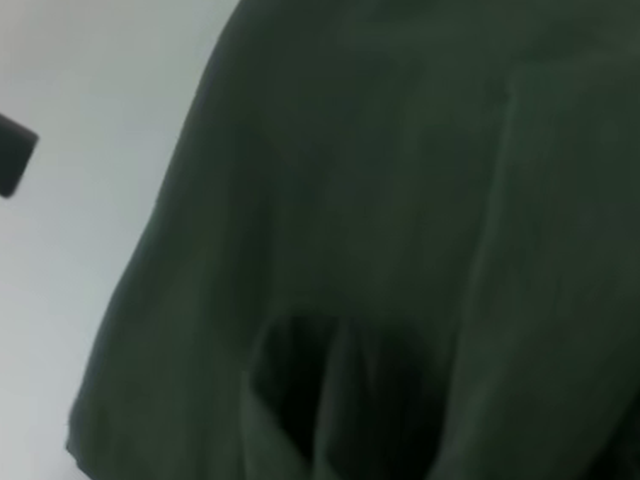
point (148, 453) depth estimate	36 cm
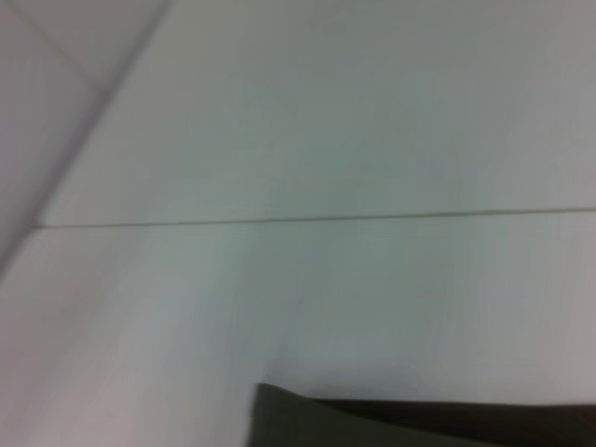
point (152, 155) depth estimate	68 cm
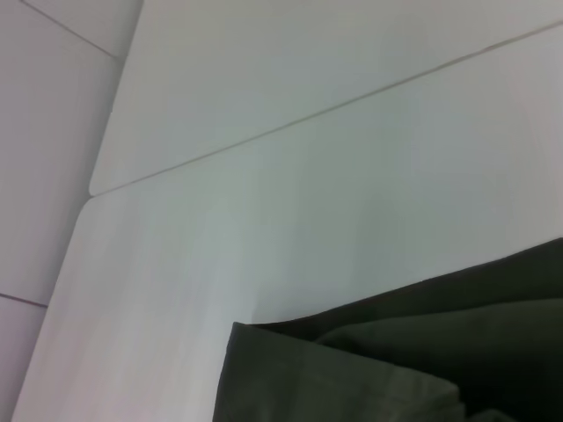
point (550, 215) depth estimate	27 cm
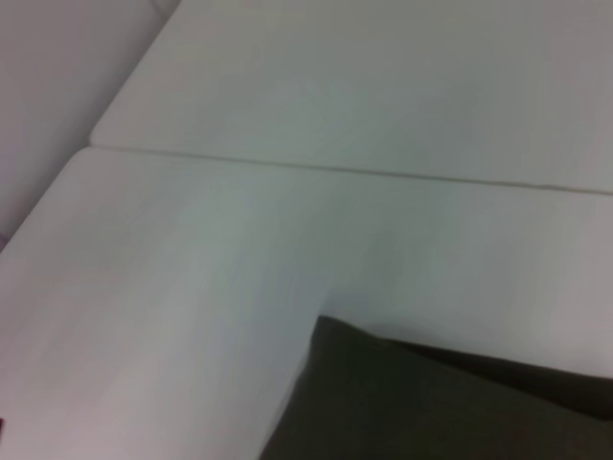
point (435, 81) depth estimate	51 cm
